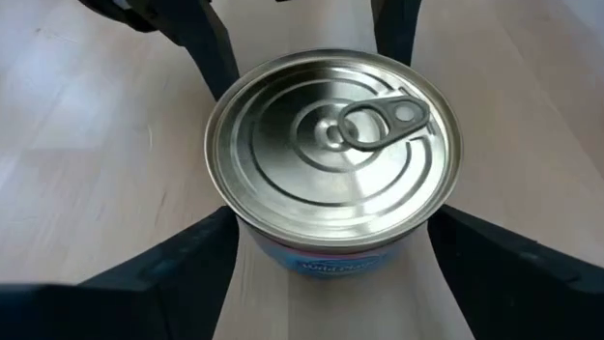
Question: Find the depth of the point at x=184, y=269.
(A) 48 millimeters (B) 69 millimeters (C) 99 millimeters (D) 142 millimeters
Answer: B

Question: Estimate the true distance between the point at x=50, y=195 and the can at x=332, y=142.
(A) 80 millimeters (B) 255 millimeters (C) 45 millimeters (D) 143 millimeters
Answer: D

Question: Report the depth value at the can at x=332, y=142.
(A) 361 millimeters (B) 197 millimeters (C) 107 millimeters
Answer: C

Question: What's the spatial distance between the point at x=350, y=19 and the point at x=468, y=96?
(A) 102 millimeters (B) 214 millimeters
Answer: A

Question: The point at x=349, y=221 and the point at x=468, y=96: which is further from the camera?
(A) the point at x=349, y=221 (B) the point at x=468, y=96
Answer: B

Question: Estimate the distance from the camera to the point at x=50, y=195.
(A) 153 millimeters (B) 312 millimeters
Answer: A

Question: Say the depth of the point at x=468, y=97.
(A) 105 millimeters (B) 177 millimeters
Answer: B

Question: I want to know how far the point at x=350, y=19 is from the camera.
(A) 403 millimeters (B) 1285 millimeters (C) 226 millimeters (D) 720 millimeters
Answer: C

